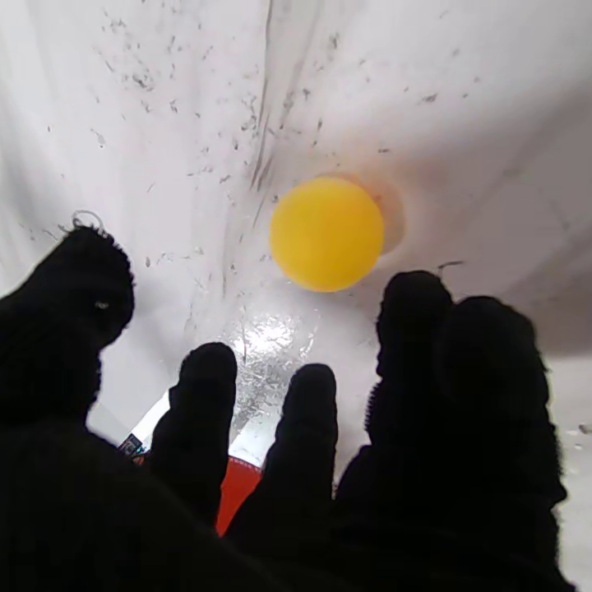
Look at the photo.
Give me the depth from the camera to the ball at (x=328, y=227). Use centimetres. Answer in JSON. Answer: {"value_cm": 14.1}
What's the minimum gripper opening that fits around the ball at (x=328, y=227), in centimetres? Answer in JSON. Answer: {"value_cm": 3.7}
